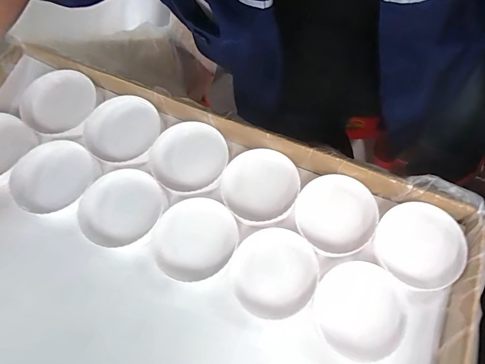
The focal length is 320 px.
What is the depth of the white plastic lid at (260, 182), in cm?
32.0
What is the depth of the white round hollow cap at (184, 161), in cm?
33.0
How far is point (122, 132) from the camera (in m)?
0.332
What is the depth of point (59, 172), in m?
0.308
